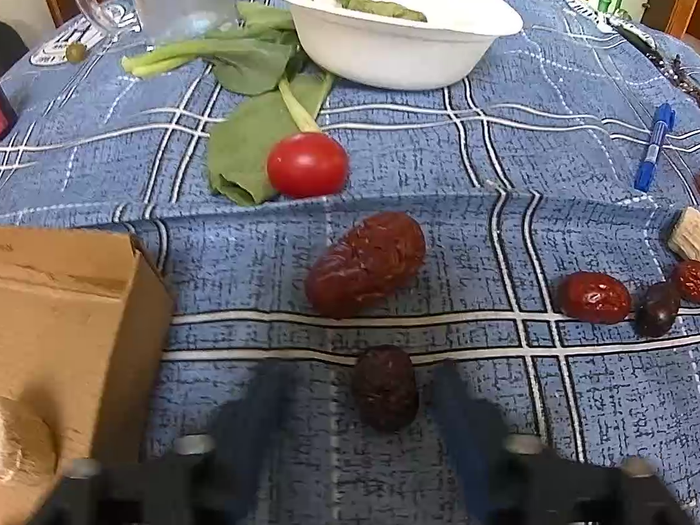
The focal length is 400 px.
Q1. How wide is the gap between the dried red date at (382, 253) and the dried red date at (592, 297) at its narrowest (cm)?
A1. 5

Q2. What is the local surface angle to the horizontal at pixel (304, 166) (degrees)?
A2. 32

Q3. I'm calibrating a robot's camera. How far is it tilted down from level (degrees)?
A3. 57

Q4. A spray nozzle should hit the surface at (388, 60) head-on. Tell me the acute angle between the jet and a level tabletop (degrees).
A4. 17

